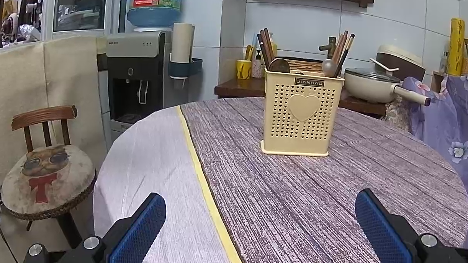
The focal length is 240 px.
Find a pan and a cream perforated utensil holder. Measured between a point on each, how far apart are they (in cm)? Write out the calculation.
Pan: pixel (374, 90), depth ≈ 92.3 cm
Cream perforated utensil holder: pixel (302, 117), depth ≈ 41.8 cm
Difference in the image plane ≈ 44.1 cm
Depth difference = 92.3 − 41.8 = 50.5 cm
Straight-line distance = √(difference in the image plane² + depth difference²) = √(44.1² + 50.5²) = 67.0 cm
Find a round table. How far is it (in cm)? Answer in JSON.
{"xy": [336, 205], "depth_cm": 30.2}
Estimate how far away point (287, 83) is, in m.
0.395
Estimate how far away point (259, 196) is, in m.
0.312
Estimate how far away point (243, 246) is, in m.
0.226
